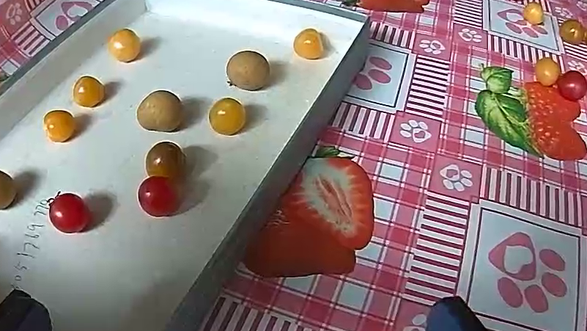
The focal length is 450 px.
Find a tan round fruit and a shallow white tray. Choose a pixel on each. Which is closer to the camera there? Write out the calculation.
Tan round fruit: at (160, 111), depth ≈ 26.3 cm
Shallow white tray: at (128, 287), depth ≈ 21.4 cm
Comparison: 21.4 < 26.3
Closer to the camera: shallow white tray
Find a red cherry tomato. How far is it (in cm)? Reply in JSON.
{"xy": [157, 191], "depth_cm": 22.7}
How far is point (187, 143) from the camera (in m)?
0.27
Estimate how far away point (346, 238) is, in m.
0.22
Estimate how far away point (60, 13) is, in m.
0.38
